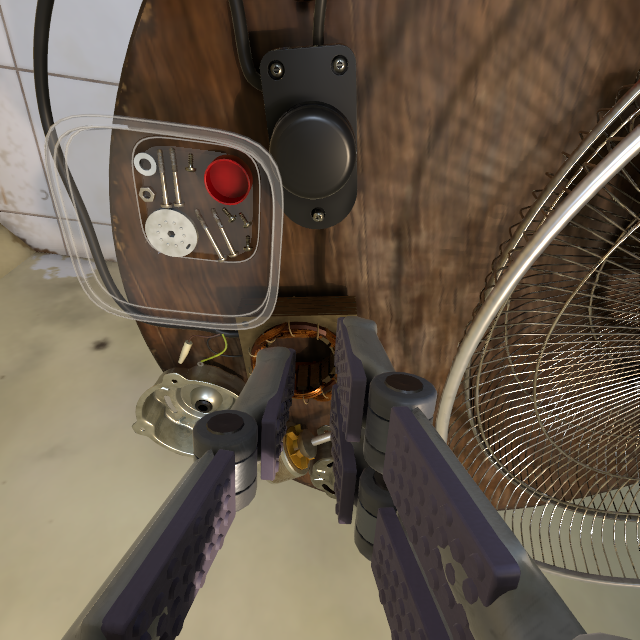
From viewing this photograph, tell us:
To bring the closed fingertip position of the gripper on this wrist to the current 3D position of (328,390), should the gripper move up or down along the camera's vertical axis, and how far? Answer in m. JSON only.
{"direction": "down", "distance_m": 0.036}

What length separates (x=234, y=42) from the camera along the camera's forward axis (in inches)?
9.00

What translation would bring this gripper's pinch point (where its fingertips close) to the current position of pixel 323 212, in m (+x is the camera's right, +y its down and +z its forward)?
(0.005, -0.096, 0.133)

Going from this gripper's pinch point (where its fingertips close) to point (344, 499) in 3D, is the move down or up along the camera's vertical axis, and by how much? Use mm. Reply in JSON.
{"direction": "down", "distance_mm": 23}

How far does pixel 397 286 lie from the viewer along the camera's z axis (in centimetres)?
32.5

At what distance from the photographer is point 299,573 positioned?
19.23 inches

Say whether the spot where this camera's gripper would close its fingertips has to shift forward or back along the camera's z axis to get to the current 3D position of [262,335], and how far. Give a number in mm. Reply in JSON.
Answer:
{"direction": "forward", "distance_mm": 173}

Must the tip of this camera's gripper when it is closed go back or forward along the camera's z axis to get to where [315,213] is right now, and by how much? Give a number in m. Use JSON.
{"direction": "forward", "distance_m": 0.125}

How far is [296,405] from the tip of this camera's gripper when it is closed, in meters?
0.29

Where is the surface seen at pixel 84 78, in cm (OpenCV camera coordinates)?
(-45.4, -46.6, 76.1)

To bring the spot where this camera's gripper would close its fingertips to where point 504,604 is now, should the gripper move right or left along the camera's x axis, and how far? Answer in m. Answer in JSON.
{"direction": "right", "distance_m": 0.024}

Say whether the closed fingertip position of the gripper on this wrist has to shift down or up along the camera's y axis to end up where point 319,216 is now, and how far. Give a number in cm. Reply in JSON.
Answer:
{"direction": "up", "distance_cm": 9.1}

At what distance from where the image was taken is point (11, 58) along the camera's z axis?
74.3 centimetres

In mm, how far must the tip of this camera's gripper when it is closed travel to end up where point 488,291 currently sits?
147

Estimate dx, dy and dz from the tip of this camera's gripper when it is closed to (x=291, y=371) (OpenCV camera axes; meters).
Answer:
(-0.007, -0.007, 0.003)

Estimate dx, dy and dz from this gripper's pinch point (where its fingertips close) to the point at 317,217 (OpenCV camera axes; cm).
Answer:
(0.1, -9.1, 12.7)

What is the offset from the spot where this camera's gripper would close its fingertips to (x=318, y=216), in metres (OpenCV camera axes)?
(0.001, -0.091, 0.127)
